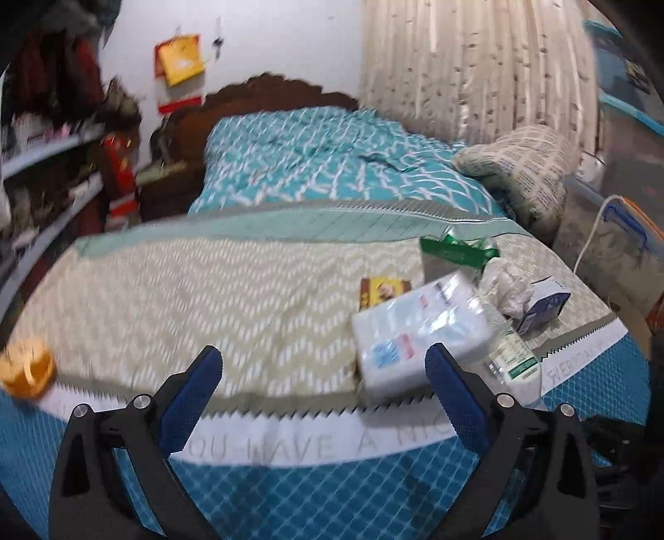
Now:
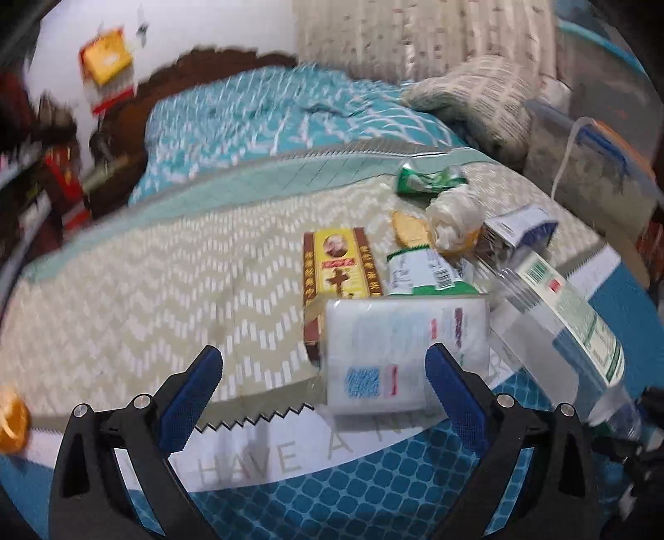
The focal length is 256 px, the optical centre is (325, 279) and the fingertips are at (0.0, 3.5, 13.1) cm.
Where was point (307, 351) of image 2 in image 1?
[352, 369]
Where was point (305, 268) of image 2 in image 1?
[361, 305]
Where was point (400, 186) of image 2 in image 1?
[442, 249]
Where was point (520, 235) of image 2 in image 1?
[533, 303]
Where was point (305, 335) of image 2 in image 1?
[352, 358]
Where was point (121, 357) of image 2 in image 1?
[181, 344]
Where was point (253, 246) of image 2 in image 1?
[314, 279]
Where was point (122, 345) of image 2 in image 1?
[183, 333]
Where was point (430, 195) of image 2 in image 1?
[466, 261]
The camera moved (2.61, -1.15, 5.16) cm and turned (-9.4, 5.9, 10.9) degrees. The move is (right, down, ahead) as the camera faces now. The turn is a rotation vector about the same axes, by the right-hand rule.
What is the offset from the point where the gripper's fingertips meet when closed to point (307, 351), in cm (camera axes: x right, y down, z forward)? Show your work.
Same point in image 1: (352, 369)
Lens distortion: too large to triangulate
Depth by eye ≈ 17.2 cm
Right of the camera ≈ -1.3 cm
Down from the camera ≈ 5.0 cm
Offset = (right, down, depth) - fingertips = (-1.3, 5.0, 17.2) - (0.0, 3.5, 13.1) = (-1.3, 1.5, 4.1) cm
Would closing now pinch that exact spot? no
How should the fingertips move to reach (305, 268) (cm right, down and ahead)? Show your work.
Same point in image 1: (361, 305)
Lens distortion: small
With the camera's turn undone = (361, 305) rotated by (9.4, -5.9, -10.9) degrees = (335, 258)
Parallax in x = 335 - 305 = 30 px
Pixels from centre = 335 - 325 = 10 px
Depth = (focal length · move right - pixels from centre · move ahead) / parallax = (256 · 2.61 - 10 · 5.16) / 30 = (668.16 - 51.6) / 30 = 616.56 / 30 = 20.6 cm
Right of the camera = (x - centre x) · depth / focal length = (305 - 325) · 20.6 / 256 = -1.6 cm
Down from the camera = (y - centre y) · depth / focal length = (268 - 279) · 20.6 / 256 = -0.9 cm
Offset = (right, down, depth) - fingertips = (-1.6, -0.9, 20.6) - (0.0, 3.5, 13.1) = (-1.6, -4.4, 7.5) cm
Would closing now pinch that exact spot? no
